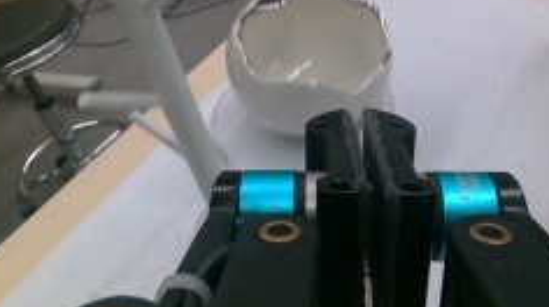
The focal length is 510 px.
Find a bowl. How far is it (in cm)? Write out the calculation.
Pixel: (310, 38)
Endpoints: (229, 66), (389, 53)
Size in the image = sqrt((389 - 229)^2 + (66 - 53)^2) = 161 px
Real size ≈ 13.1 cm
Depth = focal length * real size / size in the image = 510 * 13.1 / 161 = 41.5 cm
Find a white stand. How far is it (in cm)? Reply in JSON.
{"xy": [161, 61], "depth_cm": 26.0}
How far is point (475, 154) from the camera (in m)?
0.402
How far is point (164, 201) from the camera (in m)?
0.418
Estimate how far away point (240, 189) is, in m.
0.089
